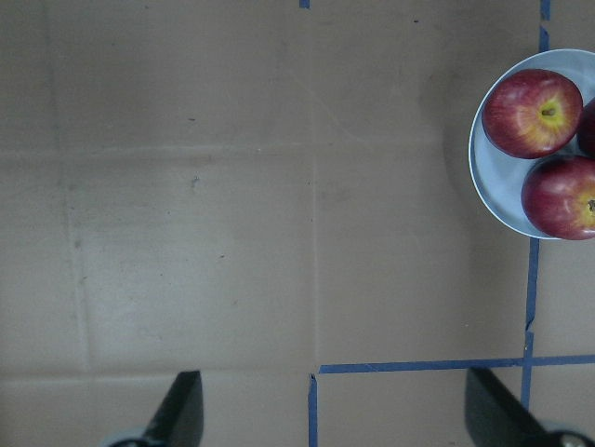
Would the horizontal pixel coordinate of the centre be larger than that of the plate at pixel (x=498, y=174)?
No.
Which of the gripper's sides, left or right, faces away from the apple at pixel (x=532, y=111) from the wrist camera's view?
Left.
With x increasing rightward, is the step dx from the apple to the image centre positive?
No.
